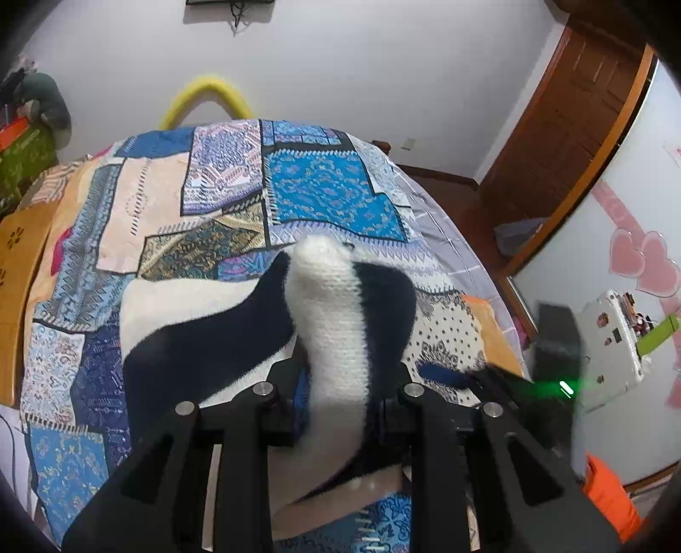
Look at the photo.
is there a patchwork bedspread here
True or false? true
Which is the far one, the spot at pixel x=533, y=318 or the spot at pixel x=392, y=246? spot at pixel x=533, y=318
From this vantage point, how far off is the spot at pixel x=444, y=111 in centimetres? 142.6
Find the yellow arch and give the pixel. x=208, y=86
